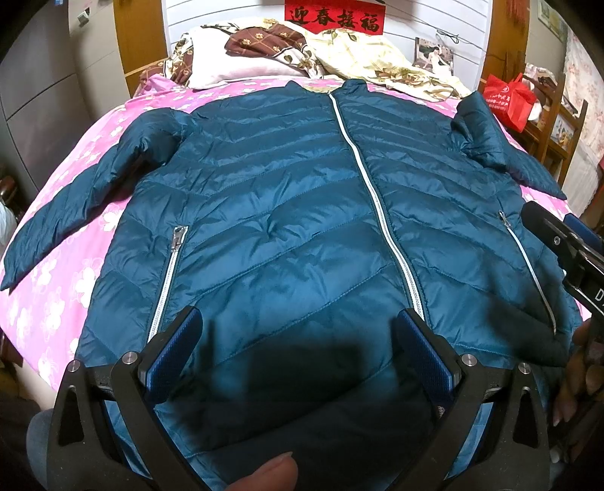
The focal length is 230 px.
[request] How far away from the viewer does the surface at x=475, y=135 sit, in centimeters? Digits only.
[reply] 29.2
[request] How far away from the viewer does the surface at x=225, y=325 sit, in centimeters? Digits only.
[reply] 13.4
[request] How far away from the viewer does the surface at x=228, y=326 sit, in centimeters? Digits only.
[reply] 13.3
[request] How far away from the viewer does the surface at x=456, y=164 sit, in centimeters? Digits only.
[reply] 25.8
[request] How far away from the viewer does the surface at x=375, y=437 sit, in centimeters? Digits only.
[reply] 8.6
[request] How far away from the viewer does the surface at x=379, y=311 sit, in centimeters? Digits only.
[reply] 13.1
